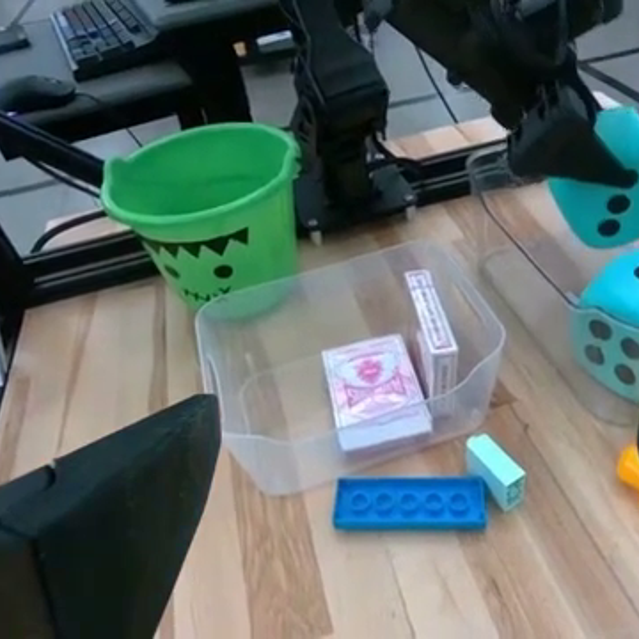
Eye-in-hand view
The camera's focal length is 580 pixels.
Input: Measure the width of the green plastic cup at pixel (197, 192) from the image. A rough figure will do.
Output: 13 centimeters
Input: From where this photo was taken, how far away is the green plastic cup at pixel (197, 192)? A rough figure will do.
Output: 56 centimeters
